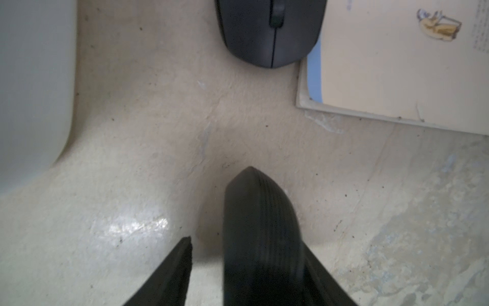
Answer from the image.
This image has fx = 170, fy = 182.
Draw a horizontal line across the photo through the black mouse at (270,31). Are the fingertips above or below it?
below
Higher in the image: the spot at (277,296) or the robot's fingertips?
the robot's fingertips
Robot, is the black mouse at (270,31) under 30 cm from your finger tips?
yes
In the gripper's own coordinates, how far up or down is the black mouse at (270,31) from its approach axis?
9.9 cm up
